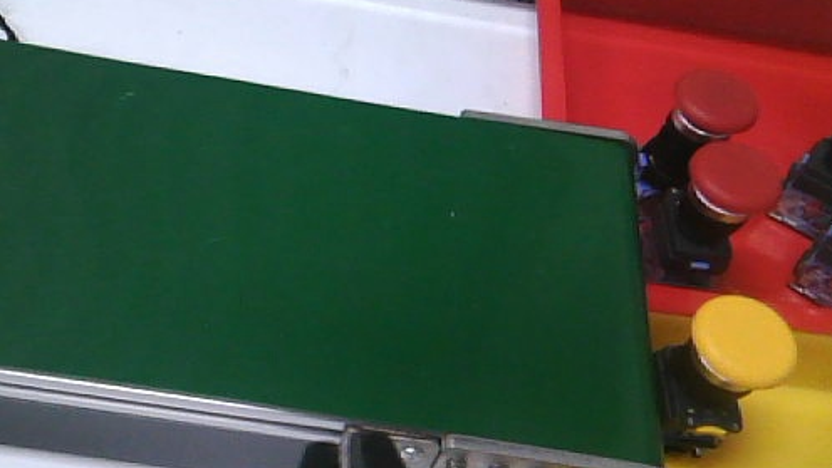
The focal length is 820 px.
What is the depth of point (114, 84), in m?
0.34
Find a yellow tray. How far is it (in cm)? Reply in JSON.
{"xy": [811, 426], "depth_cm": 37.1}
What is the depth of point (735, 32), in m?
0.50
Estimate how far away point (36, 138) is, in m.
0.32
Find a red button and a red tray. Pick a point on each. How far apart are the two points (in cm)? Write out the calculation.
Red button: at (718, 103), depth ~ 36.8 cm
Red tray: at (633, 20), depth ~ 50.6 cm
Gap across the image ~ 7.9 cm
Depth gap = 50.6 - 36.8 = 13.8 cm
Total distance = sqrt(gap across the image**2 + depth gap**2) = sqrt(7.9**2 + 13.8**2) = 15.9 cm
